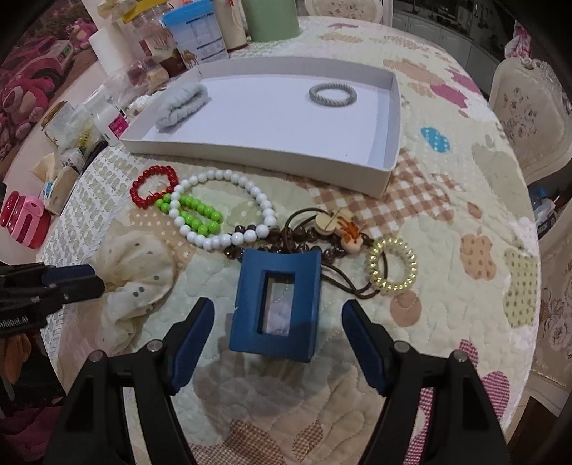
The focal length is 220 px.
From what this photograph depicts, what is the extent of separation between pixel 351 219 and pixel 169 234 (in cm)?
15.4

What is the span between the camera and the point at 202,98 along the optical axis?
0.803ft

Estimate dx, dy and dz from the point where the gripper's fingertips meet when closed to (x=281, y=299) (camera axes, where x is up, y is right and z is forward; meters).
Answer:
(-0.001, 0.003, 0.016)

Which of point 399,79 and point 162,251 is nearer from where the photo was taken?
point 162,251

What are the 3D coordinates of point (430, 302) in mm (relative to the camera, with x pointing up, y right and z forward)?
(-42, 112, 125)

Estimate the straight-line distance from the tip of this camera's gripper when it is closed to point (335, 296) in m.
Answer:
0.040

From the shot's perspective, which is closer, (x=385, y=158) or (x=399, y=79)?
(x=385, y=158)

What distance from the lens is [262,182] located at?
18.5cm

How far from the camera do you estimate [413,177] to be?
0.537 feet

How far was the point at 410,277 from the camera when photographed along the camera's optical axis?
131 millimetres

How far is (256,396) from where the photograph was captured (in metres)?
0.122

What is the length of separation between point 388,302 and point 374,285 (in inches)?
0.65

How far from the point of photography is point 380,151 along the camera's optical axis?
17.7 centimetres

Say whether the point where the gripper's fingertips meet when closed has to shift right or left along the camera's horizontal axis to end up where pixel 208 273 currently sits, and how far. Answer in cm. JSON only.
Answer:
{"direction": "left", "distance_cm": 5.3}

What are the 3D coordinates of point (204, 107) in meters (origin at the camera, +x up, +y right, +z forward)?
(0.192, -0.100, 0.253)

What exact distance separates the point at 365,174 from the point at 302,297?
0.319ft

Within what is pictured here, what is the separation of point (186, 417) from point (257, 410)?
60 millimetres

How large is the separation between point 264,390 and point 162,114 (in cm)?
31.3

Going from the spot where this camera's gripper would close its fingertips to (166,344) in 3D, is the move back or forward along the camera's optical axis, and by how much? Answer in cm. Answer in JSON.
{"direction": "back", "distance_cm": 5.6}

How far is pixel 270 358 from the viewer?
0.431 feet

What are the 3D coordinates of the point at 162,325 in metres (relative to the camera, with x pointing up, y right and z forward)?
(-0.065, -0.091, 0.151)

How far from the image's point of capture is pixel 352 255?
0.148 meters

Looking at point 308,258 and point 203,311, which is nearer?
point 203,311

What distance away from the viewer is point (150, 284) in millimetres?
150

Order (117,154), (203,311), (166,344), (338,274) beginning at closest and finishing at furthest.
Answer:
(166,344), (203,311), (338,274), (117,154)

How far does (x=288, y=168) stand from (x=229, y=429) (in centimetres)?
20.9

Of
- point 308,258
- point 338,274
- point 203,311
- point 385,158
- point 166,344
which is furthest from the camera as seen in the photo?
point 385,158
